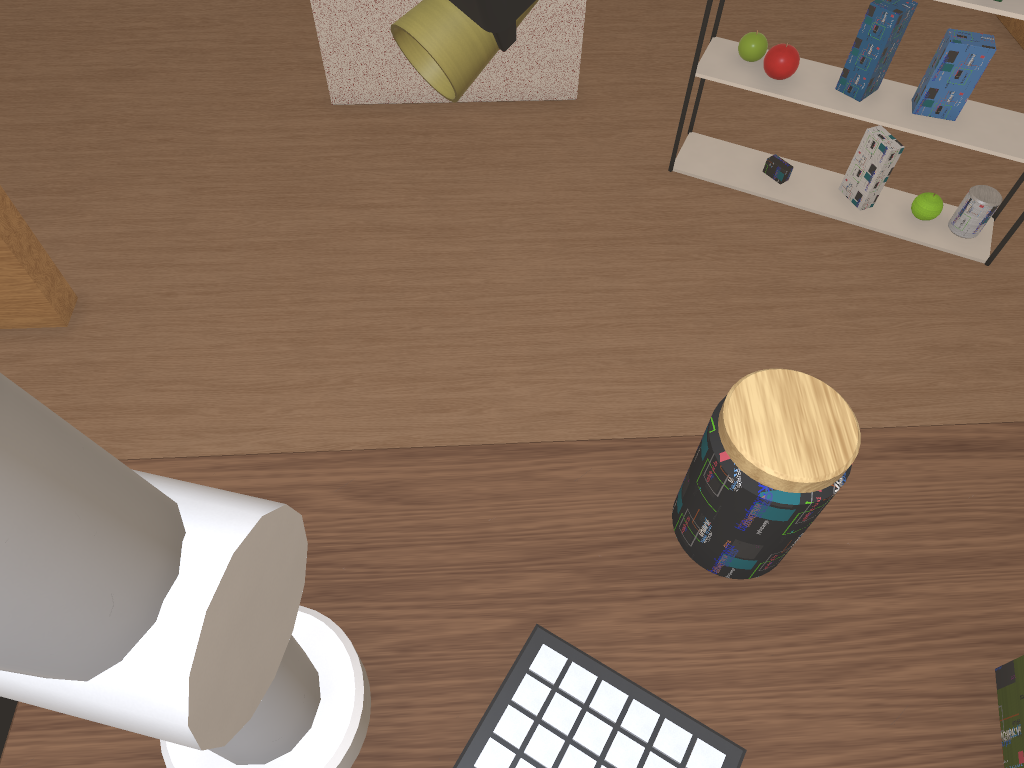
- the jar at pixel (x=764, y=471) to the spot at pixel (x=317, y=58) straight line: 225 centimeters
- direct distance the spot at pixel (x=542, y=674)–the spot at pixel (x=643, y=548): 11 centimeters
- the jar at pixel (x=764, y=471) distance to camera: 36 centimeters
- which farther the spot at pixel (x=588, y=449) or the spot at pixel (x=542, y=674): the spot at pixel (x=588, y=449)
- the spot at pixel (x=267, y=730) to the spot at pixel (x=588, y=449) straight line: 27 centimeters
- distance from camera to the spot at pixel (x=317, y=58): 223 centimeters
- depth reading for the spot at pixel (x=671, y=80): 220 centimeters
- range to the spot at pixel (x=267, y=730): 33 centimeters
